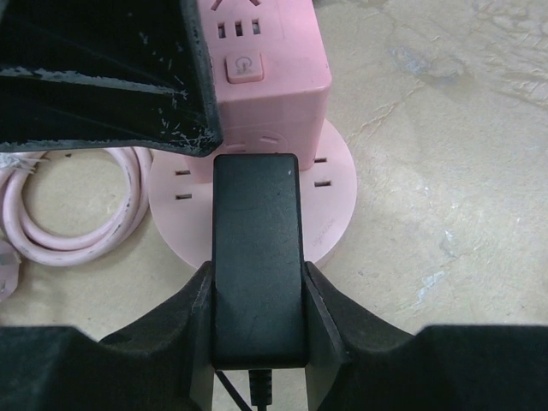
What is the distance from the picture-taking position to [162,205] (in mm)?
174

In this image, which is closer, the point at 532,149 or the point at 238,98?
the point at 238,98

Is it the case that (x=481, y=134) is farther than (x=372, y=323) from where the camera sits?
Yes

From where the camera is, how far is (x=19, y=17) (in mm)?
72

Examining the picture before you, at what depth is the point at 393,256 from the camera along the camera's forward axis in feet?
0.663

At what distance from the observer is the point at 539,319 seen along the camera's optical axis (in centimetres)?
19.2

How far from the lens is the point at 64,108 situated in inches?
3.78

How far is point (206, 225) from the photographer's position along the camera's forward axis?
17.0cm

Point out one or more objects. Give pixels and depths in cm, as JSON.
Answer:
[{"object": "black plug", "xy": [255, 248], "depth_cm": 11.9}]

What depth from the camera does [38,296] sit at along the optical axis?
203mm

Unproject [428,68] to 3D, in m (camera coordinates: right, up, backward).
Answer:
(0.093, 0.083, -0.227)

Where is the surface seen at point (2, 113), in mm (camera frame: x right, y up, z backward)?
(-63, 21, -84)

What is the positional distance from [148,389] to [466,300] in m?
0.187

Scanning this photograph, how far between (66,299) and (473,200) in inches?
9.16

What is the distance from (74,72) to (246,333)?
3.26 inches

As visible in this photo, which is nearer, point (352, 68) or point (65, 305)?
point (65, 305)

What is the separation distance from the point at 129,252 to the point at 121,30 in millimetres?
149

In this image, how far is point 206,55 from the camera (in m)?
0.094
